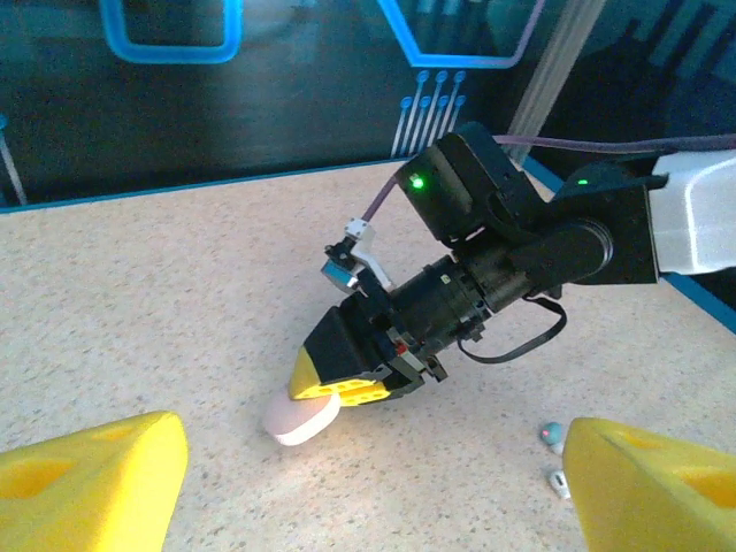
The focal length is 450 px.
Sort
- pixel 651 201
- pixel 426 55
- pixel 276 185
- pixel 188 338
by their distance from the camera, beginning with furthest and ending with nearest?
pixel 426 55 > pixel 276 185 > pixel 188 338 > pixel 651 201

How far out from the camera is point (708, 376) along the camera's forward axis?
50.6cm

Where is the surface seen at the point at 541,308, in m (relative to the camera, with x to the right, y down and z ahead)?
(0.205, 0.040, 0.530)

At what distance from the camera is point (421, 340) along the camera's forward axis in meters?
0.31

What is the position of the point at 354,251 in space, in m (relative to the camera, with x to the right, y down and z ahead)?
(-0.011, -0.019, 0.362)

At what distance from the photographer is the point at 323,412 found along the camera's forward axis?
32.9 centimetres

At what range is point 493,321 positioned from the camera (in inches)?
19.62

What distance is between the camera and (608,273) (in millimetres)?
254

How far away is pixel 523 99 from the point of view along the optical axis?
80.3 centimetres

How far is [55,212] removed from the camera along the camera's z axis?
0.48m

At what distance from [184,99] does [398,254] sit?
0.31 m

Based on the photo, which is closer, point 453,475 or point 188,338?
point 453,475

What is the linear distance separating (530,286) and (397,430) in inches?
6.68

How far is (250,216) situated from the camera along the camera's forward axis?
54.1 centimetres

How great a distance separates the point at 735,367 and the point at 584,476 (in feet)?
1.98

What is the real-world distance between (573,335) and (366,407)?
0.27 metres

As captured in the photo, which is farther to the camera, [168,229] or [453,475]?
[168,229]
